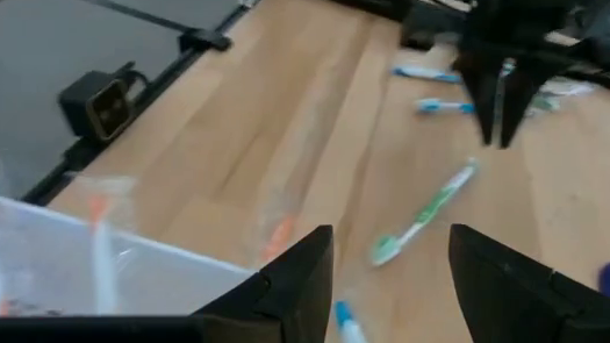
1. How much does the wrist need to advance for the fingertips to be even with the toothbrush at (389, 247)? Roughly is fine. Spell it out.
Nineteen centimetres
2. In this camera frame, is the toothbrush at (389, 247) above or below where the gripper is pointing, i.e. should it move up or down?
Down
